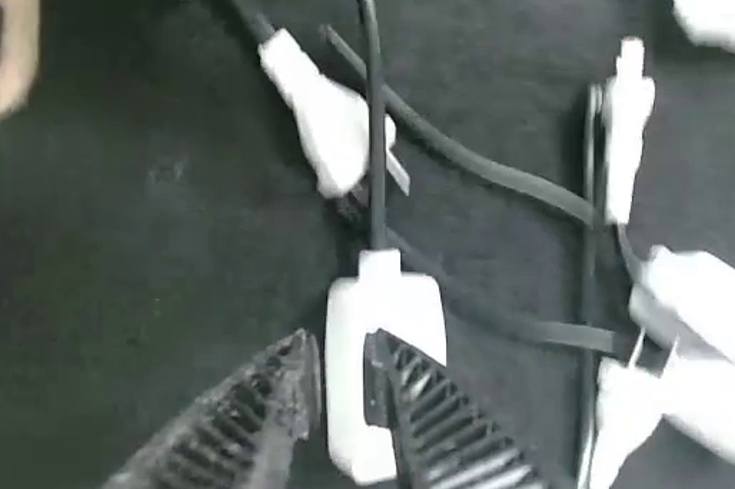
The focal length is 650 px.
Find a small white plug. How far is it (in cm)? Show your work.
Pixel: (629, 90)
Edge pixels: (615, 223), (636, 39)
Size in the image = sqrt((636 - 615)**2 + (223 - 39)**2) = 185 px
Actual size ~ 6.5 cm
Distance = focal length * actual size / size in the image = 650 * 6.5 / 185 = 22.8 cm
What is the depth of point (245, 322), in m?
0.177
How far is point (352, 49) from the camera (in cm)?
18.8
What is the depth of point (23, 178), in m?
0.155
